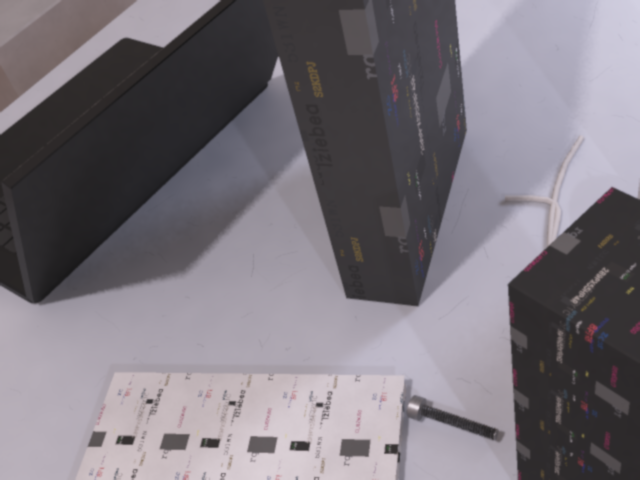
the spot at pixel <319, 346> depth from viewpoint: 576 mm.
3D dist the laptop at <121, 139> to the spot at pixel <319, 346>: 205 mm.
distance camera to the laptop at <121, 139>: 578 mm.
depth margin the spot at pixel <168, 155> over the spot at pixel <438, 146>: 93 mm.
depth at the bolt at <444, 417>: 506 mm.
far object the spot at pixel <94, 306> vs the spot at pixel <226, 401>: The spot at pixel <94, 306>.
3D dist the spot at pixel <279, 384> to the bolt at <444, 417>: 114 mm.
